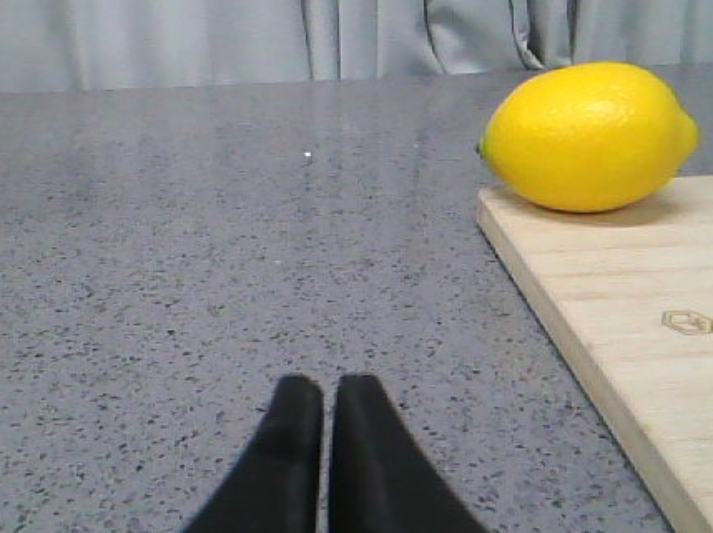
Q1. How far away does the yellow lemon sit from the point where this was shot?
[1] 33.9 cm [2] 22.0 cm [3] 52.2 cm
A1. [1] 33.9 cm

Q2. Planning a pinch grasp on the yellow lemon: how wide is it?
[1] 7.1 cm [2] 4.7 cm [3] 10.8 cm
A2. [1] 7.1 cm

